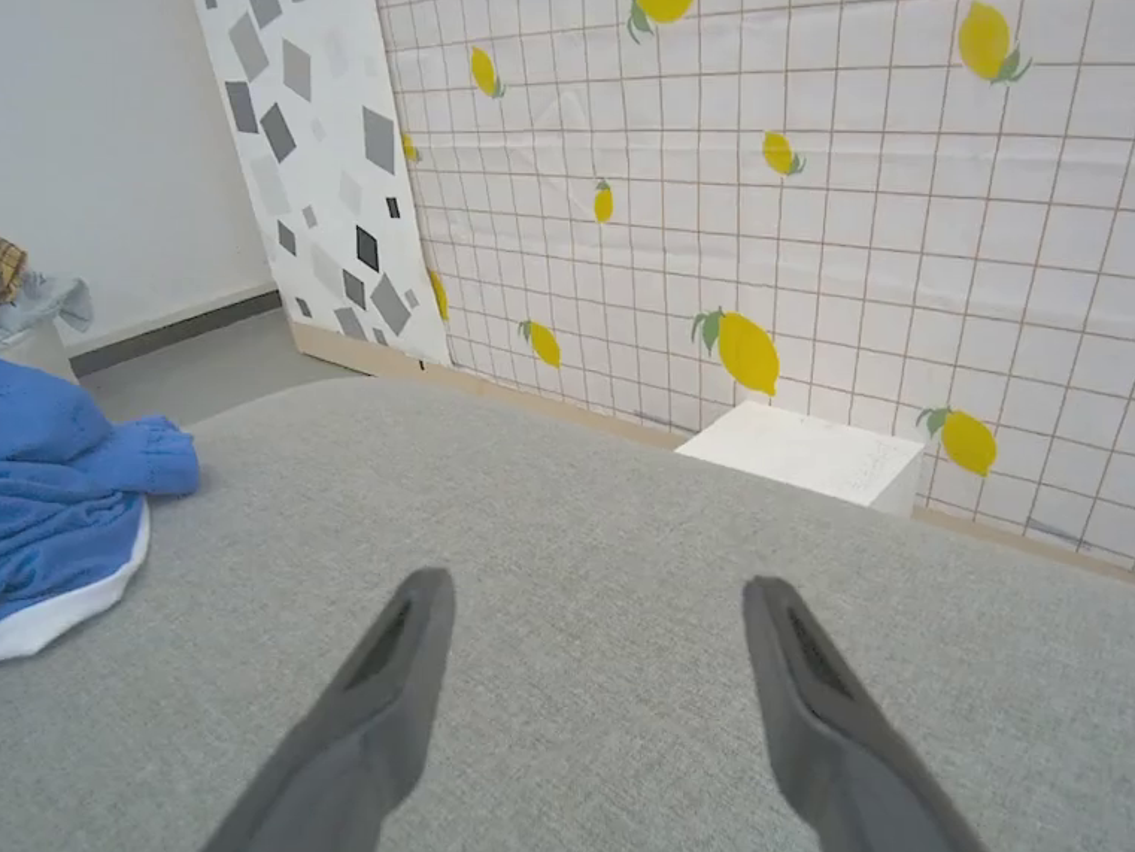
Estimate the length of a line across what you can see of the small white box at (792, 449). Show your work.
Physical size ~ 23.0 cm
Edges: (704, 428), (917, 481)
Size in pixels = sqrt((917 - 704)**2 + (481 - 428)**2) = 219 px
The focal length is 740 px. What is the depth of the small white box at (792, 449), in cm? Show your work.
Depth = focal length * physical size / size in pixels = 740 * 23.0 / 219 = 77.7 cm
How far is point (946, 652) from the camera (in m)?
0.228
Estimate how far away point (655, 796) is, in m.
0.191
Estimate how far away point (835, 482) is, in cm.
72.2
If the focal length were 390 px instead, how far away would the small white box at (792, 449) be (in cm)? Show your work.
Depth = focal length * physical size / size in pixels = 390 * 23.0 / 219 = 41.0 cm
